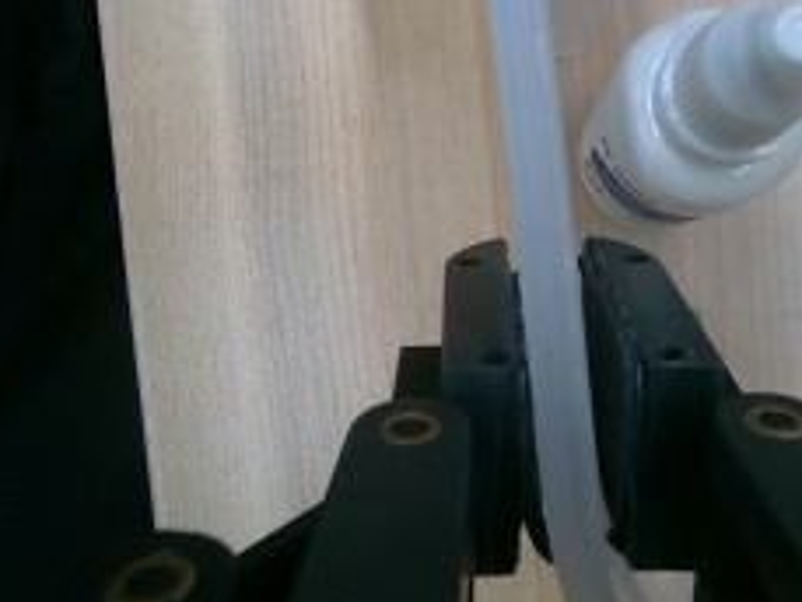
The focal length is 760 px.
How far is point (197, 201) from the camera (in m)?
0.166
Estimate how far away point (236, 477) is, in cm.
16.6
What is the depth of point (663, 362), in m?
0.069
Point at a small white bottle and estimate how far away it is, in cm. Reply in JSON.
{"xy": [698, 131], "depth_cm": 10.0}
